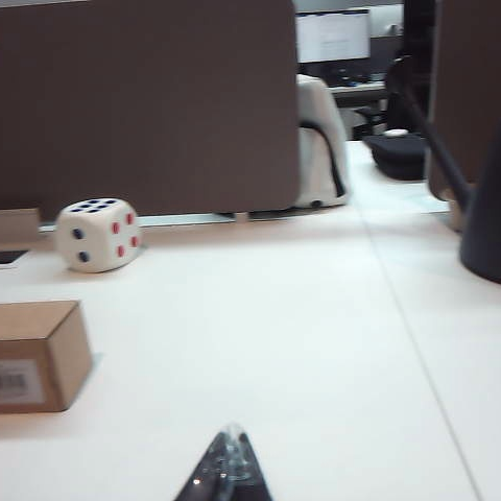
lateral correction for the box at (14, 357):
left
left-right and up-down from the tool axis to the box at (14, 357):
left 194 mm; down 178 mm
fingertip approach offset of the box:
199 mm
